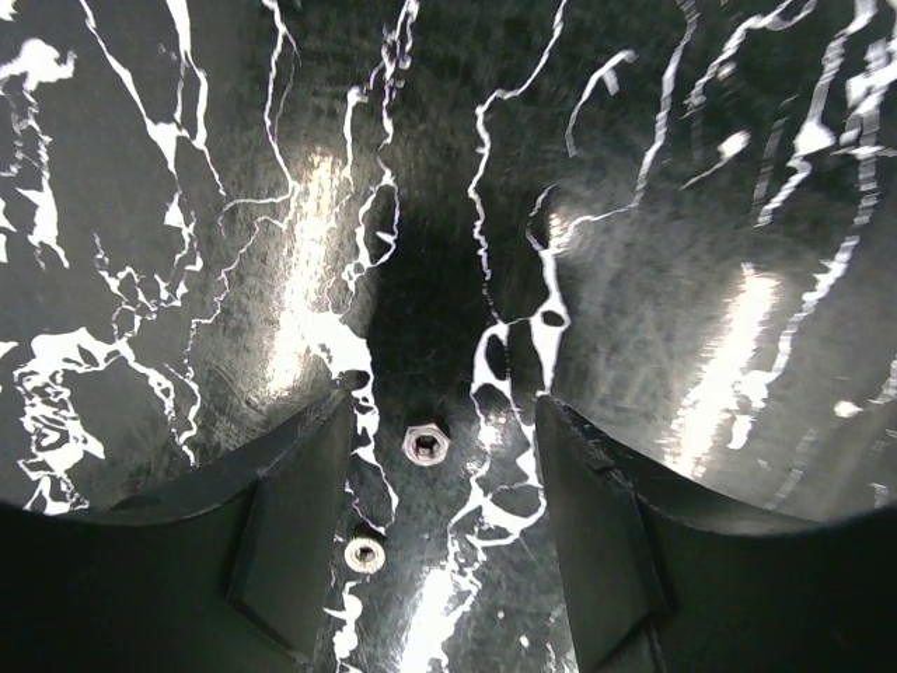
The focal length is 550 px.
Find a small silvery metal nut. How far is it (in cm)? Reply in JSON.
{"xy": [425, 445], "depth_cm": 17.0}
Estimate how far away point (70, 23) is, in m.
0.135
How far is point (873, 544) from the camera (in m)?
0.038
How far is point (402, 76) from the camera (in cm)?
13.8
